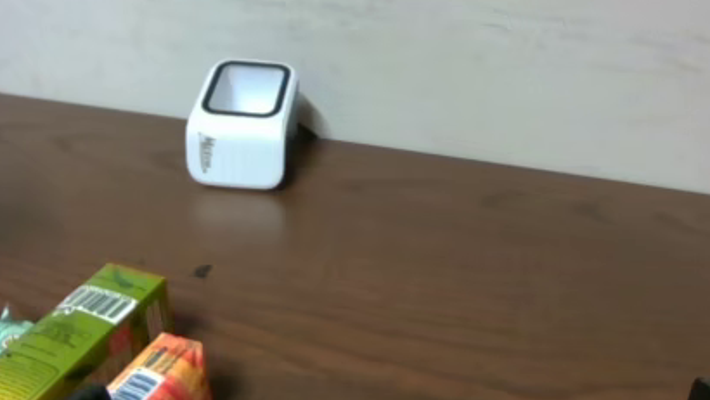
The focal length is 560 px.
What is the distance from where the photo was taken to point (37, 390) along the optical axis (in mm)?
233

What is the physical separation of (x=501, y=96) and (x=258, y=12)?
26.2 centimetres

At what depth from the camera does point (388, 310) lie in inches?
14.71

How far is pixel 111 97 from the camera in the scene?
678 mm

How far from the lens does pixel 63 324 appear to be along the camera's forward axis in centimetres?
26.8

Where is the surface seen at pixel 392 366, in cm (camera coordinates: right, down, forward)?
(2.3, 9.9, 32.9)

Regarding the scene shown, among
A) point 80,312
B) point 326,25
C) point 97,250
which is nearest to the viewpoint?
point 80,312

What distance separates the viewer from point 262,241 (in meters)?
0.44

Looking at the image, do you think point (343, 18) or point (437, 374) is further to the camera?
point (343, 18)

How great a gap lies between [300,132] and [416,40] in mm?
166

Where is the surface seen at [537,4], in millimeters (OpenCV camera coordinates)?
(171, -182, 521)

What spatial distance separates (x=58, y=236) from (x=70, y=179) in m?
0.10

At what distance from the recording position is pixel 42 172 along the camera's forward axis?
53.0 centimetres

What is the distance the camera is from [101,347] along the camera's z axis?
0.861ft

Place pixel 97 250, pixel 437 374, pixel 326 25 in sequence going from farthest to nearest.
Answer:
1. pixel 326 25
2. pixel 97 250
3. pixel 437 374

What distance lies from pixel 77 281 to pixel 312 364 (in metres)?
0.18

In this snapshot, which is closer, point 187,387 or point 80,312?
point 187,387

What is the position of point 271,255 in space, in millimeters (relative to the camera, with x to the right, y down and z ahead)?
(-62, 42, 427)

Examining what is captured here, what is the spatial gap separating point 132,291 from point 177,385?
0.07 metres

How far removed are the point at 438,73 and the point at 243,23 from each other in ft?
0.69

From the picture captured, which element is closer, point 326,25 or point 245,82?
point 245,82

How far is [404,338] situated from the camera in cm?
35.1

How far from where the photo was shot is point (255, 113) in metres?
0.51
